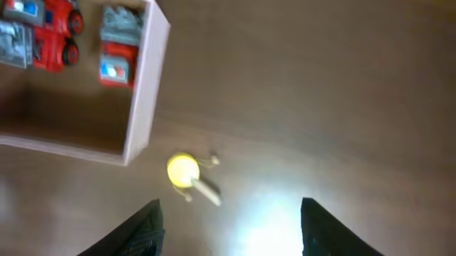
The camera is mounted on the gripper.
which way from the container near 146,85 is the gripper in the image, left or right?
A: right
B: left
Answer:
A: right
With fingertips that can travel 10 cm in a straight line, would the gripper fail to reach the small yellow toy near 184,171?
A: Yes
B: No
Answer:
A: Yes
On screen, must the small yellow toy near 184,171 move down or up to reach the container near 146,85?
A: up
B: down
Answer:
A: up
